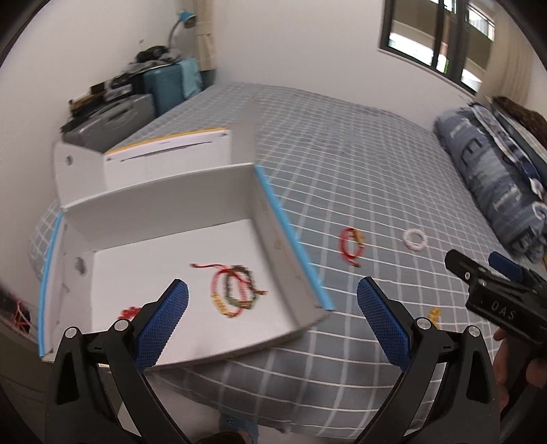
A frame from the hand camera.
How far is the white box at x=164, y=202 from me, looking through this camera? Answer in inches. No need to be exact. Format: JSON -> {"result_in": 11}
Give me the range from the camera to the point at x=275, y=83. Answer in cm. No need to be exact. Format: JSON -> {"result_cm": 105}
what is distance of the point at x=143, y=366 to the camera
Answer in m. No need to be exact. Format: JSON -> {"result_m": 0.06}
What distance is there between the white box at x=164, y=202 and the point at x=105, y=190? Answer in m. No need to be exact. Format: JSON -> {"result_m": 0.28}
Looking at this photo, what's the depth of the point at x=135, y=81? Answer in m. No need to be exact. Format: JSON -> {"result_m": 0.69}
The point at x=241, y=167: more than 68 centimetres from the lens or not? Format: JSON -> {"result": false}
